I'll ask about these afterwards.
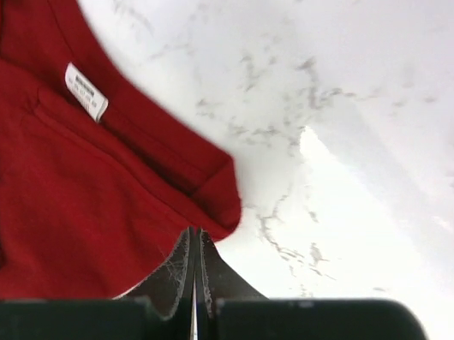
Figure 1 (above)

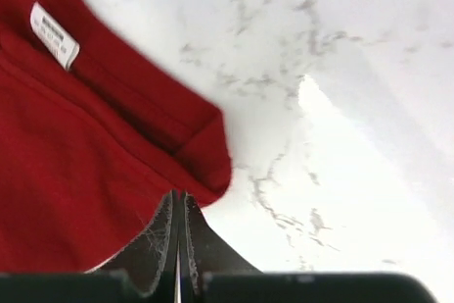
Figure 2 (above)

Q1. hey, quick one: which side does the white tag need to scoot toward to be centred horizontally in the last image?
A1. Right.

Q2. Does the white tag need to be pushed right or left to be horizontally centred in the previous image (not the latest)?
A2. Right.

